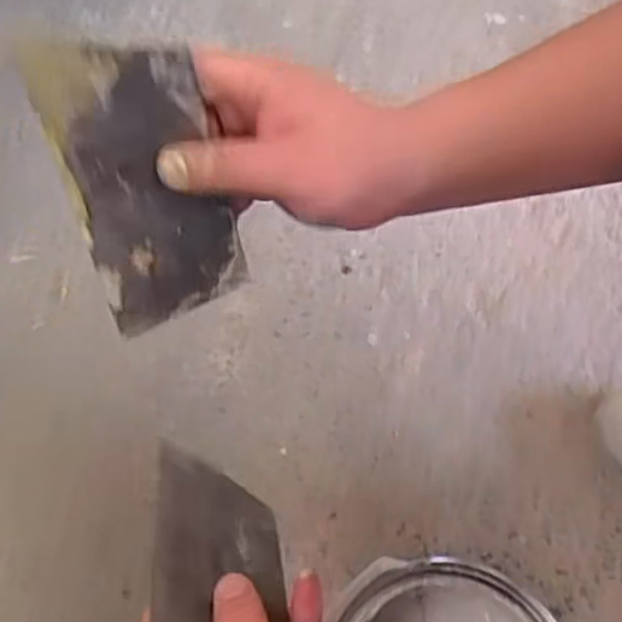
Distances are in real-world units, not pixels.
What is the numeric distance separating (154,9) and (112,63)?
68.2 cm

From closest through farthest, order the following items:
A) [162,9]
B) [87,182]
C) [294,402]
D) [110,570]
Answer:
[87,182] → [110,570] → [294,402] → [162,9]

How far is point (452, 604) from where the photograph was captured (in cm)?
55.0

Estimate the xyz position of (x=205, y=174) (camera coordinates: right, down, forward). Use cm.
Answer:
(-4.8, -6.3, 35.9)

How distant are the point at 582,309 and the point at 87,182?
0.563 m

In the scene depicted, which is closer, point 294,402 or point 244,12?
point 294,402

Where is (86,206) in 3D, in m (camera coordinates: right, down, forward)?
(-0.102, -0.047, 0.351)

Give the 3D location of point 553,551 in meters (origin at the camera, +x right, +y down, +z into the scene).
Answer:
(0.206, 0.204, 0.660)

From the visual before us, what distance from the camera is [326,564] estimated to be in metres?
0.632

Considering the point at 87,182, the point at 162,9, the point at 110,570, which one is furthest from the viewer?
the point at 162,9

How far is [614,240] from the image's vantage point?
818 millimetres

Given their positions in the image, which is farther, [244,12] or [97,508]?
[244,12]

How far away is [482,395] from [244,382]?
0.725 ft

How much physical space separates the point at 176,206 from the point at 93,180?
4.2 centimetres

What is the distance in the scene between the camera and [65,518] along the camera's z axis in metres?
0.642

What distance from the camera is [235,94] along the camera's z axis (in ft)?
1.190

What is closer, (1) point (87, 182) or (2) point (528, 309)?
(1) point (87, 182)

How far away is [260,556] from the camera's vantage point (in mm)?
383

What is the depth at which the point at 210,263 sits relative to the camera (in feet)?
1.309

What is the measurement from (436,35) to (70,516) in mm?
694

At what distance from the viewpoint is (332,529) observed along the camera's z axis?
2.140 feet

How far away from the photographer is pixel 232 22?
957 millimetres

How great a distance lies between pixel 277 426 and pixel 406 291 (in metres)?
0.192
